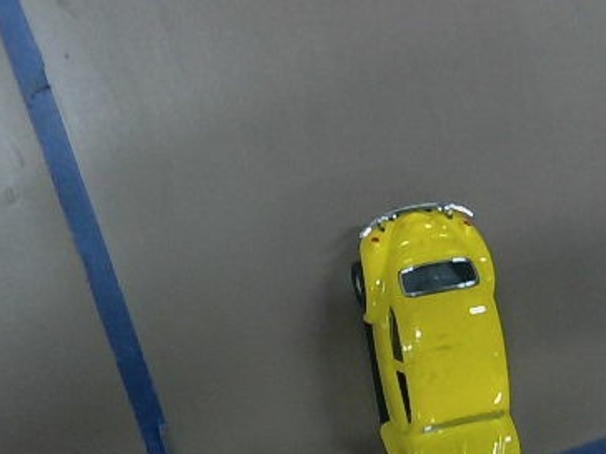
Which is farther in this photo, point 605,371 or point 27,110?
point 605,371

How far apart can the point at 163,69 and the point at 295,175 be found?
0.192ft

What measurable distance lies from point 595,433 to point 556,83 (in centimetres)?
13.6

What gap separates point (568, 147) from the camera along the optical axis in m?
0.29

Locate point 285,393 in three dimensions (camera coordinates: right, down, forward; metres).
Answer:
(-0.007, 0.062, 0.285)

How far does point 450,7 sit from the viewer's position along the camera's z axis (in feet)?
0.93

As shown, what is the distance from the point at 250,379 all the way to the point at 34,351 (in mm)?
78

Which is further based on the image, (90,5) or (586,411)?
(586,411)

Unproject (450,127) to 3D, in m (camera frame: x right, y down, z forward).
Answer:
(0.054, -0.036, 0.285)

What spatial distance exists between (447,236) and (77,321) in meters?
0.13

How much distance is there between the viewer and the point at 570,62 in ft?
0.94

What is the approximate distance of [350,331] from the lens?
0.939ft

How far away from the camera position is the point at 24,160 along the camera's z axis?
0.27 metres

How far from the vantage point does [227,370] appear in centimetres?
28.2

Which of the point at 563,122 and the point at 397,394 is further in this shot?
the point at 563,122

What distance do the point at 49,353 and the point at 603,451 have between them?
216mm

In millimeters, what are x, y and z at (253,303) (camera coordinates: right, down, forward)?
(-18, 28, 282)

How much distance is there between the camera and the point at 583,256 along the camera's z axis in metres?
0.29

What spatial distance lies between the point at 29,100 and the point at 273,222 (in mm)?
94

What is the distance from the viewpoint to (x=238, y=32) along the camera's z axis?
0.28 metres

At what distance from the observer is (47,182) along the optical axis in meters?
0.27
